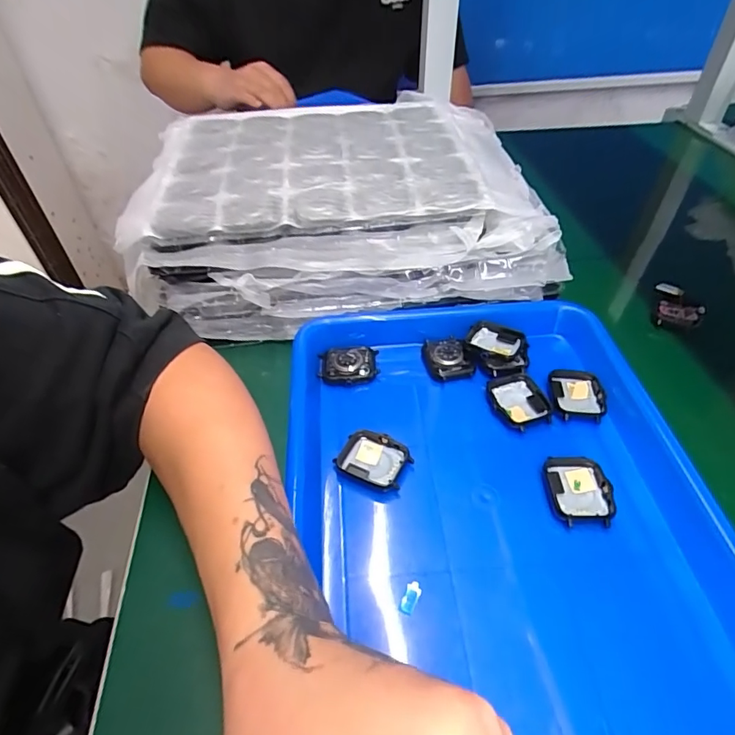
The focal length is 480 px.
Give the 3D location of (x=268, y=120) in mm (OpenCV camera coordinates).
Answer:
(-108, -271, 530)

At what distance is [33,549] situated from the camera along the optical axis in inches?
12.03

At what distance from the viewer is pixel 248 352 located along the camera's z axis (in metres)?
0.413

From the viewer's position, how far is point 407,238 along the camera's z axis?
1.273 feet

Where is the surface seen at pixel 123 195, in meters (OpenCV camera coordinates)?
(-0.627, -0.442, 1.240)

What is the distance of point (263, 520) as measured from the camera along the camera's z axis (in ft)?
0.674

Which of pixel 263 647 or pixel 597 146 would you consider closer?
pixel 263 647

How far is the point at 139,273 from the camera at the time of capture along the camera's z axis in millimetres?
395

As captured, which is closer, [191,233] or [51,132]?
[191,233]

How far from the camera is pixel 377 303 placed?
1.343 feet

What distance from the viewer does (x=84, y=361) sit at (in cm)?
26.2

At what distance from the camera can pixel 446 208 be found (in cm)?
39.1

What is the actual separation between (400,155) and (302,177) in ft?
0.327

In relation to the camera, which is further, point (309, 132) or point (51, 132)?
point (51, 132)

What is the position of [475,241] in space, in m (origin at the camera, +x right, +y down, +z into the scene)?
(0.086, -0.100, 0.384)

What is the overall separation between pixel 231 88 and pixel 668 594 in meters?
0.839

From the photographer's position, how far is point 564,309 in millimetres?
403

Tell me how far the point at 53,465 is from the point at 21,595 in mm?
92

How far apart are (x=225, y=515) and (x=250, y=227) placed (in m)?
0.253

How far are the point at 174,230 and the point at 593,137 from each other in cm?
70.5

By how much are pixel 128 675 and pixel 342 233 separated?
1.052 feet

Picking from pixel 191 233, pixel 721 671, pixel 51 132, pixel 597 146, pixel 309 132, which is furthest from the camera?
pixel 51 132

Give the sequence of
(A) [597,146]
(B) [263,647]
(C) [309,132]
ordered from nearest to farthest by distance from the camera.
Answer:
(B) [263,647], (C) [309,132], (A) [597,146]
